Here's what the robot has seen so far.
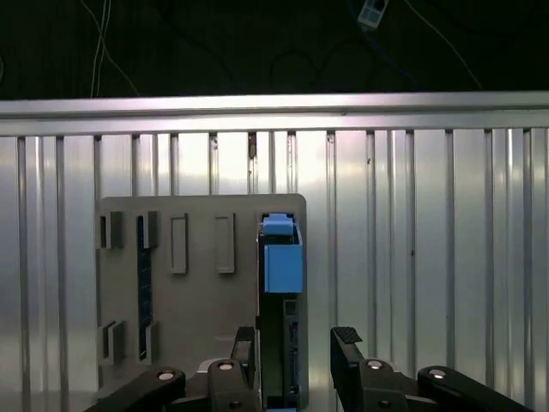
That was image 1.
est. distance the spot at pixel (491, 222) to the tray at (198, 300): 309 mm
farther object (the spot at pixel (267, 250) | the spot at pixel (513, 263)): the spot at pixel (513, 263)
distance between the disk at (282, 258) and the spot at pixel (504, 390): 323 mm
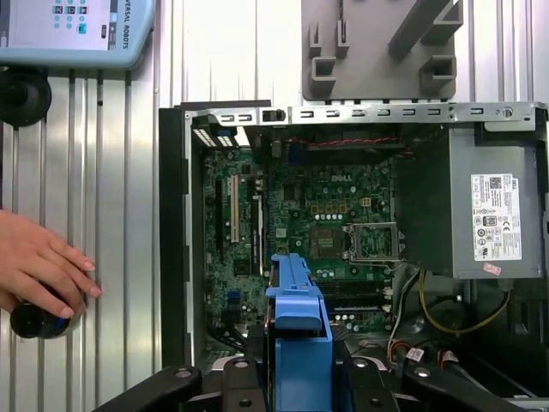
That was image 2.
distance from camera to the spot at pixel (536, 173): 303 mm
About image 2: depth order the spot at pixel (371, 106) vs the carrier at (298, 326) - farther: the spot at pixel (371, 106)
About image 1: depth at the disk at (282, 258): 186 mm
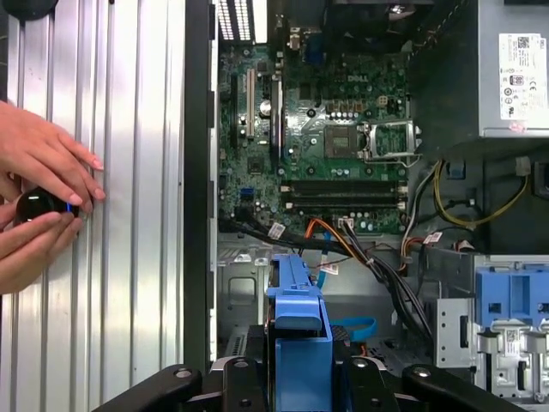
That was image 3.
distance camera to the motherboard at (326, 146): 439 mm
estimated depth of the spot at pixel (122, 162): 458 mm
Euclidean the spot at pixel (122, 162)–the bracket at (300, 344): 410 mm
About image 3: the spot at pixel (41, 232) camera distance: 397 mm
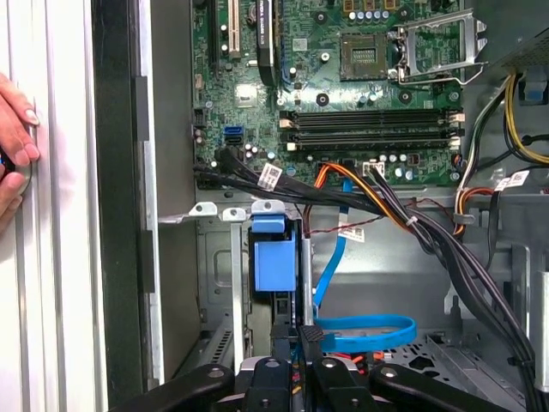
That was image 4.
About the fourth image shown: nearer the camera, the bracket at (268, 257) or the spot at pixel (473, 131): the bracket at (268, 257)
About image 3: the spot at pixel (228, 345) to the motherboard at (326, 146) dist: 278 mm
